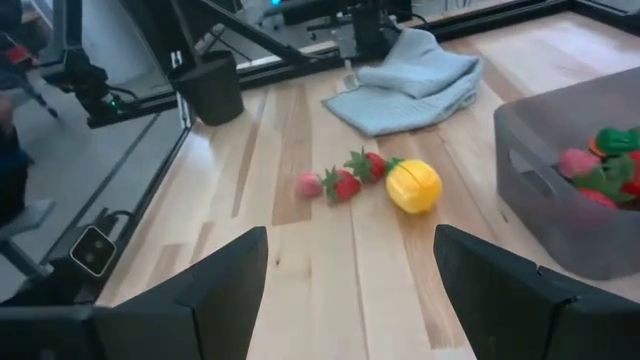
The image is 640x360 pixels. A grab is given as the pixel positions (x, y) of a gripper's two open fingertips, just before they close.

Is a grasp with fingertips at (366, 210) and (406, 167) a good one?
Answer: No

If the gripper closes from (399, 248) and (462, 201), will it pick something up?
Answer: No

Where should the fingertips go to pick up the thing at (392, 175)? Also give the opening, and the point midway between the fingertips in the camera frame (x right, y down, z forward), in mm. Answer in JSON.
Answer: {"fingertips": [[377, 198], [452, 193]], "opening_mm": 72, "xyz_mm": [91, 14, 321]}

